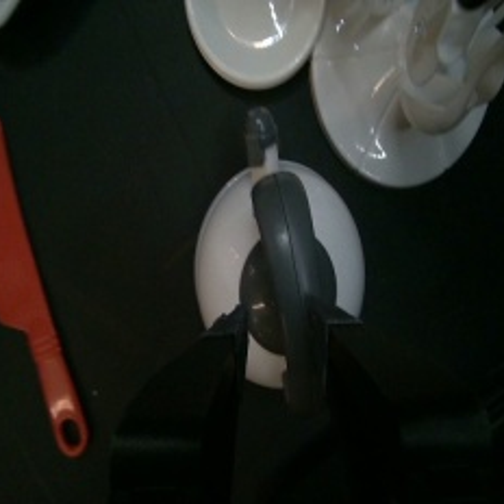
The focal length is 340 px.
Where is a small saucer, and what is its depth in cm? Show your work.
Location: (255, 27)
Opposite edges: (196, 45), (311, 45)
Size in the image = 311 - 196 = 115 px
Actual size ≈ 7.4 cm
Depth = focal length × actual size / size in the image = 340 × 7.4 / 115 = 21.9 cm
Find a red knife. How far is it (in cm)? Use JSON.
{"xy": [33, 283], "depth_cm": 23.9}
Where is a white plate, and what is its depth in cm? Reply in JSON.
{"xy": [357, 105], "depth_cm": 22.1}
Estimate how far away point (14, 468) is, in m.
0.250
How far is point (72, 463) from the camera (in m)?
0.250
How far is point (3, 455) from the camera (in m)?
0.249
